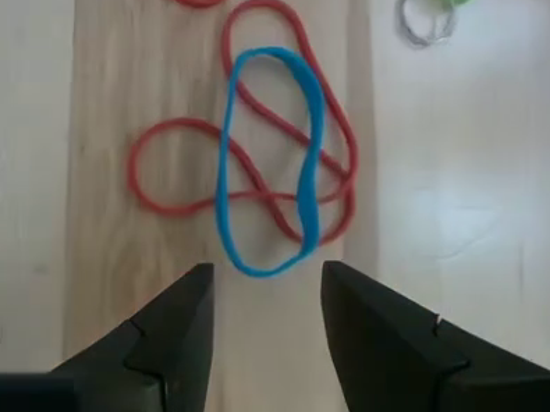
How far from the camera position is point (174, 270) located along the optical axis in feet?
0.430

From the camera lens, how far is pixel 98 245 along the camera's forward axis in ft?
0.398

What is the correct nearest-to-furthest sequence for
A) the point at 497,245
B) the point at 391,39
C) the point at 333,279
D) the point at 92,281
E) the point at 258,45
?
the point at 333,279, the point at 92,281, the point at 258,45, the point at 391,39, the point at 497,245

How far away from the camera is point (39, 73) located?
115 millimetres

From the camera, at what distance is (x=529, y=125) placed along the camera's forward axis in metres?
0.202

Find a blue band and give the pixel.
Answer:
[270,159]

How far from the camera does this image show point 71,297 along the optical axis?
0.118 meters

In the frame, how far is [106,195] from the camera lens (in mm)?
122

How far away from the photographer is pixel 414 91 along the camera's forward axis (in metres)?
0.173

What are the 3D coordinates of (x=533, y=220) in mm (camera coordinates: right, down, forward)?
(110, 6, 203)

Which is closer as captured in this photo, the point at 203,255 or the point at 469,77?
the point at 203,255

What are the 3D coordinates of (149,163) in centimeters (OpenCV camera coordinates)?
(-3.6, -1.2, 12.8)

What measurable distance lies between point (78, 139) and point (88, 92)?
0.53 inches

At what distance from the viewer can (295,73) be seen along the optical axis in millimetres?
148

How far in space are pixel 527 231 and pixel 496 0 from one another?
9.7cm

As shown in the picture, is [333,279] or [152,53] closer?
[333,279]

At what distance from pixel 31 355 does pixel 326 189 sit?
0.102 metres

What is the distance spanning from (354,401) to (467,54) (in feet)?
0.493
